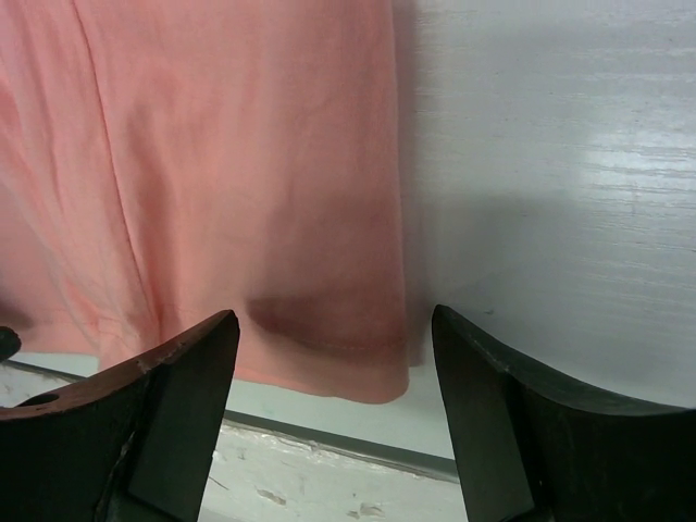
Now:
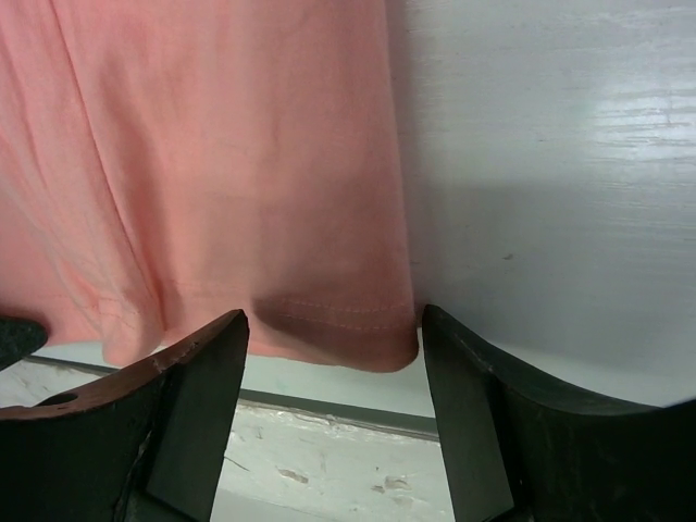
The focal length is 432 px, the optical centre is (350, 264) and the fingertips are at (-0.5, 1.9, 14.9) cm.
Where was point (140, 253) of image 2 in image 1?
[147, 281]
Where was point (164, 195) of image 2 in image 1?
[178, 230]
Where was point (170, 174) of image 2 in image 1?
[182, 210]
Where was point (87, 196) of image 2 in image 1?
[102, 225]
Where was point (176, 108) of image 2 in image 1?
[196, 154]
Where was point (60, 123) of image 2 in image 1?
[84, 158]
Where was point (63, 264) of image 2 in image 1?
[68, 284]
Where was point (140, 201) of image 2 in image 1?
[153, 234]
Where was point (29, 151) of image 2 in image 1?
[51, 180]
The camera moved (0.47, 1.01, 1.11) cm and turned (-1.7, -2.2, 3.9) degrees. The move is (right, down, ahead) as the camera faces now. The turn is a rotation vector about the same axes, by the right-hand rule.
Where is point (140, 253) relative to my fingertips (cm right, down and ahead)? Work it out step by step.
In image 1: (147, 281)
Lens distortion: small
Corrected for the turn = (147, 281) rotated by (1.7, 2.2, -3.9) degrees = (168, 281)
Shift in x = 168 - 140 = 28 px
Pixels from centre = 168 - 350 = -182 px
Depth = (focal length * move right - pixels from centre * move ahead) / shift = (432 * 0.47 - (-182) * 1.11) / 28 = (203.04 - (-202.02)) / 28 = 405.06 / 28 = 14.5 cm
Right of the camera = (x - centre x) * depth / focal length = (140 - 350) * 14.5 / 432 = -7.0 cm
Down from the camera = (y - centre y) * depth / focal length = (253 - 264) * 14.5 / 432 = -0.4 cm
From the fingertips = (right, down, depth) - fingertips = (-7.0, -0.4, 14.5) - (-0.5, 1.9, 14.9) = (-6.5, -2.3, -0.4) cm
Between the fingers? no
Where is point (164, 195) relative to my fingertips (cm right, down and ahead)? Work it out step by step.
In image 1: (178, 230)
Lens distortion: small
Corrected for the turn = (178, 230) rotated by (1.7, 2.2, -3.9) degrees = (194, 229)
Shift in y = 229 - 195 = 34 px
Pixels from centre = 229 - 264 = -35 px
Depth = (focal length * move down - pixels from centre * move ahead) / shift = (432 * 1.01 - (-35) * 1.11) / 34 = (436.32 - (-38.85)) / 34 = 475.17 / 34 = 14.0 cm
Right of the camera = (x - centre x) * depth / focal length = (164 - 350) * 14.0 / 432 = -6.0 cm
Down from the camera = (y - centre y) * depth / focal length = (195 - 264) * 14.0 / 432 = -2.2 cm
From the fingertips = (right, down, depth) - fingertips = (-6.0, -2.2, 14.0) - (-0.5, 1.9, 14.9) = (-5.5, -4.1, -0.9) cm
Between the fingers? no
